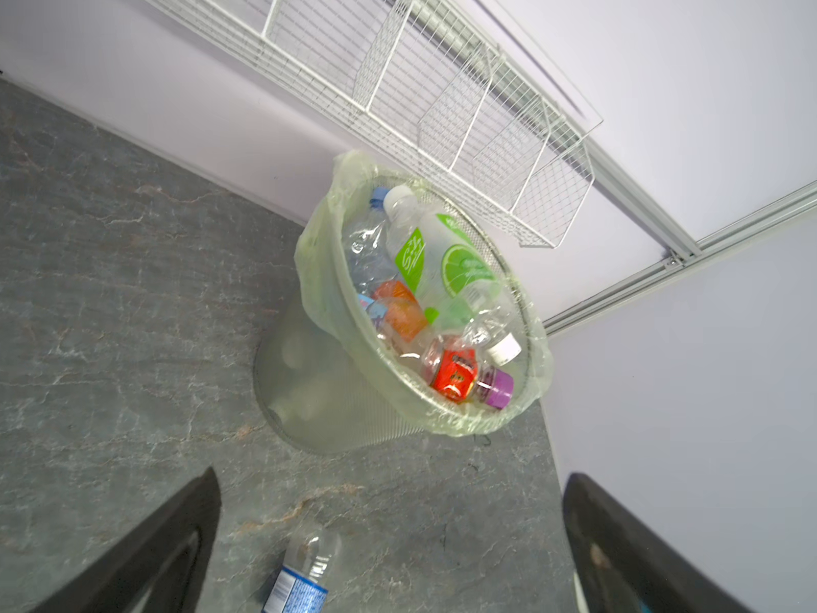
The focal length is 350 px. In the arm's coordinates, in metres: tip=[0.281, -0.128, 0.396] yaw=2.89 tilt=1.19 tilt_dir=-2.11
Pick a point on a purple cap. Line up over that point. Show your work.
Purple cap: pixel (497, 381)
Spot straight below the gripper: (158, 555)
Offset right in the picture ≈ 0.186 m
Offset up in the picture ≈ 0.109 m
Picture right, in the arm's axes = (cos(yaw), sin(yaw)) = (cos(2.89), sin(2.89)) = (-0.969, 0.249)
Picture up, in the arm's axes = (-sin(yaw), cos(yaw)) = (-0.249, -0.969)
Move = offset right × picture right + offset up × picture up = 0.186 × (-0.969, 0.249) + 0.109 × (-0.249, -0.969) = (-0.207, -0.059) m
Goal = tip + move = (0.281, -0.128) + (-0.207, -0.059) = (0.074, -0.187) m
Distance to move = √((-0.207)² + (-0.059)²) = 0.215 m
Lined up already (within 0.02 m)? 0.215 ≥ 0.02, so no
